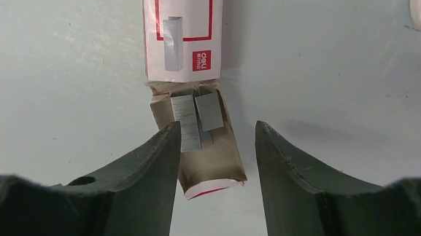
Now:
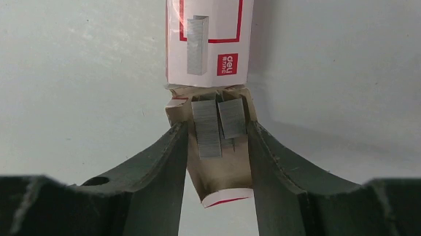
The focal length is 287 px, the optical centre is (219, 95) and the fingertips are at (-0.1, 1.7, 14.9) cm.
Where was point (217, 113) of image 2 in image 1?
[194, 107]
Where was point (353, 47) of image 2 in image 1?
[316, 42]
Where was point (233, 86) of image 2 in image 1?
[208, 80]
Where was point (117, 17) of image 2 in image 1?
[98, 21]
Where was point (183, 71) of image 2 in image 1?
[161, 68]
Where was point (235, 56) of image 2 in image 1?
[208, 53]
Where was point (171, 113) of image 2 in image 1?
[154, 108]
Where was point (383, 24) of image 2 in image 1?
[341, 20]
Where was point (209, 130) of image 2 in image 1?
[189, 123]
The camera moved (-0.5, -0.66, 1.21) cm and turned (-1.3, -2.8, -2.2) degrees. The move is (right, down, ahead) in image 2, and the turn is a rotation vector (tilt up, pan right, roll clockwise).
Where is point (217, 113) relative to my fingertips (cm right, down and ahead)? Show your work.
Match in image 1: (194, 107)
Lens distortion: small
Corrected for the turn = (194, 107) rotated by (1.3, 2.8, 2.2) degrees = (208, 100)
Parallax in y = 100 − 113 = -13 px
Pixels from centre = 100 − 95 = 5 px
Depth = (focal length × move down − pixels from centre × move ahead) ÷ parallax = (287 × (-0.66) − 5 × 1.21) ÷ (-13) = (-189.42 − 6.05) ÷ (-13) = -195.47 ÷ (-13) = 15.0 cm
Right of the camera = (x − centre x) × depth ÷ focal length = (217 − 219) × 15.0 ÷ 287 = -0.1 cm
Down from the camera = (y − centre y) × depth ÷ focal length = (113 − 95) × 15.0 ÷ 287 = 0.9 cm
From the fingertips = (right, down, depth) − fingertips = (-0.1, 0.9, 15.0) − (-0.1, 1.7, 14.9) = (0.0, -0.8, 0.1) cm
Between the fingers? maybe
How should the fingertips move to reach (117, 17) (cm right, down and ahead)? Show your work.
Match in image 1: (98, 21)
Lens distortion: small
Corrected for the turn = (98, 21) rotated by (1.3, 2.8, 2.2) degrees = (116, 11)
Parallax in y = 11 − 17 = -6 px, too small to triangulate
Depth by eye ≈ 13.7 cm
Right of the camera = (x − centre x) × depth ÷ focal length = (117 − 219) × 13.7 ÷ 287 = -4.9 cm
Down from the camera = (y − centre y) × depth ÷ focal length = (17 − 95) × 13.7 ÷ 287 = -3.7 cm
From the fingertips = (right, down, depth) − fingertips = (-4.9, -3.7, 13.7) − (-0.1, 1.7, 14.9) = (-4.8, -5.4, -1.2) cm
Between the fingers? no
